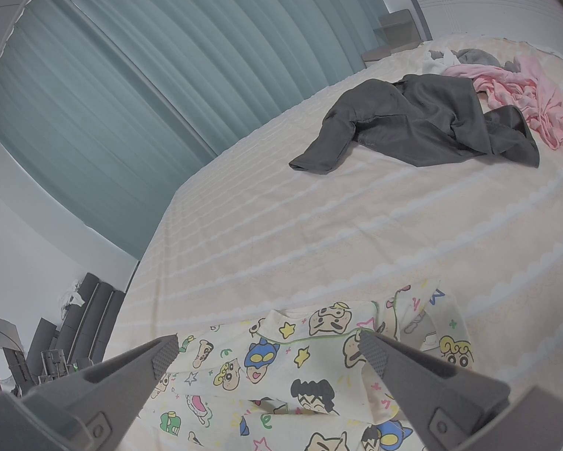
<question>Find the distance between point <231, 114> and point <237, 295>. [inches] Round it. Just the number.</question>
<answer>52</answer>
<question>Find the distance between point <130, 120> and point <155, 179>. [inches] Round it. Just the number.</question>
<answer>21</answer>
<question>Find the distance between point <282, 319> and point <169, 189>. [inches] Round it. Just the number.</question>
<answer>67</answer>
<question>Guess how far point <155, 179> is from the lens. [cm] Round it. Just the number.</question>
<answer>143</answer>
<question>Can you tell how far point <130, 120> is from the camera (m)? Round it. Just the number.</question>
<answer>1.09</answer>
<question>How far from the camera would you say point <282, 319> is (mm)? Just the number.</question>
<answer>231</answer>
